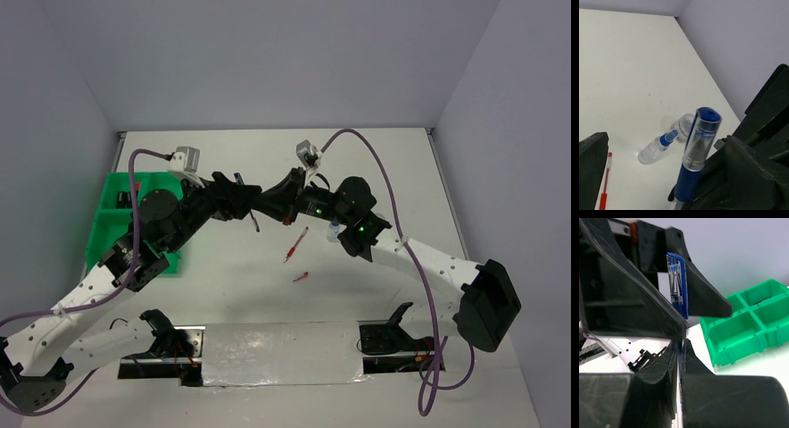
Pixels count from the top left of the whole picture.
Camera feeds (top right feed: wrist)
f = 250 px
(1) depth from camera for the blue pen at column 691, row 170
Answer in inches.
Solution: I'd estimate 5.0 inches.
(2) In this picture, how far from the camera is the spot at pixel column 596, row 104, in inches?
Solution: Roughly 21.8 inches from the viewpoint.
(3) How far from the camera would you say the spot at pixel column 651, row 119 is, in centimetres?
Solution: Estimated at 61.8 centimetres.
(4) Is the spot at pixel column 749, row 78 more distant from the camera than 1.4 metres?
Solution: no
